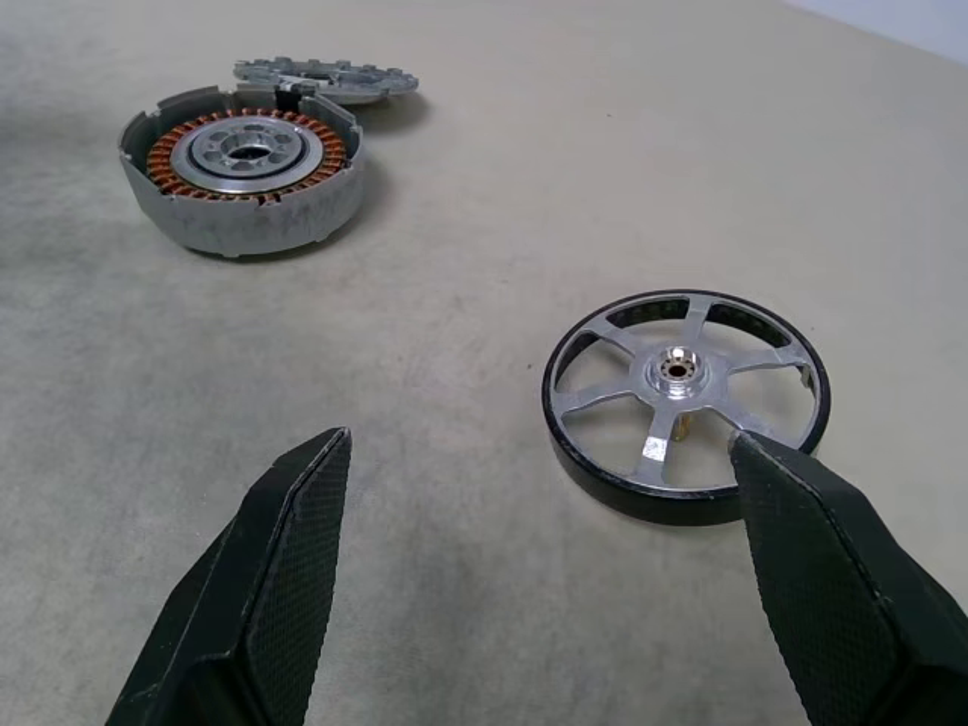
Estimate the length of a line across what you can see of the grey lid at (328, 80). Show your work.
True size ≈ 8.8 cm
Opposite edges: (234, 66), (406, 92)
Apparent size = √((406 - 234)² + (92 - 66)²) = 174 px
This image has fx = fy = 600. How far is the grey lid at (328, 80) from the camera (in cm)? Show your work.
Distance from the camera = focal length · true size / apparent size = 600 · 8.8 / 174 = 30.3 cm
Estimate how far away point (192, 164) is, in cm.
23.6
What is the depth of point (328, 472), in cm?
9.1
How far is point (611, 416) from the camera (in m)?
0.188
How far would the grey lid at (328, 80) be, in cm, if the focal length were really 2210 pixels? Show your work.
Distance from the camera = focal length · true size / apparent size = 2210 · 8.8 / 174 = 111.8 cm
